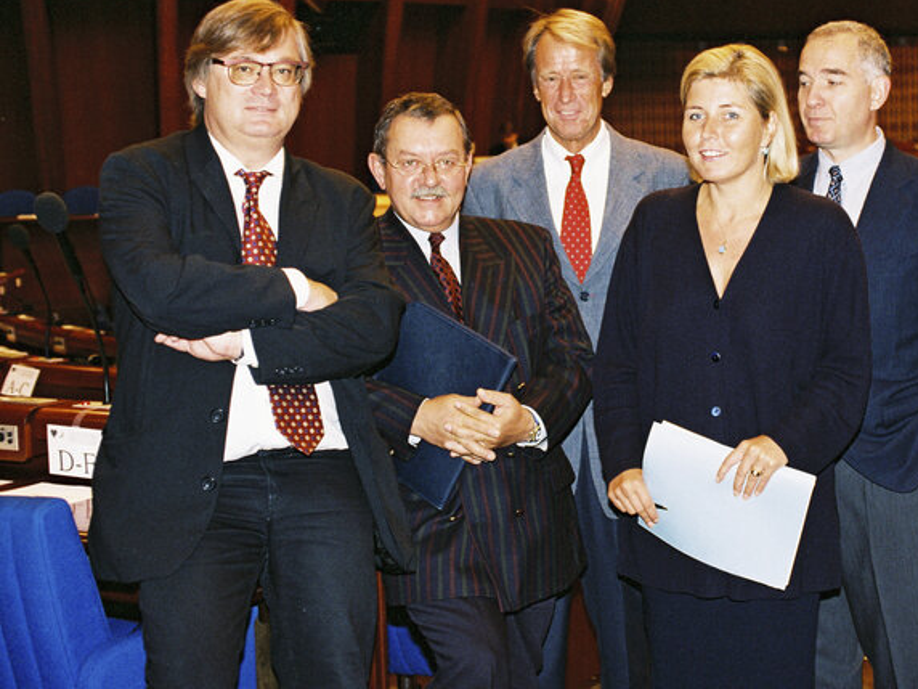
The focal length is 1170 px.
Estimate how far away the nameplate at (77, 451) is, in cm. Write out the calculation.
Opposite edges: (46, 437), (102, 437)
Physical size: about 12.1 cm
Size in the image = 102 - 46 = 56 px
Depth = focal length * physical size / size in the image = 1170 * 12.1 / 56 = 252.8 cm
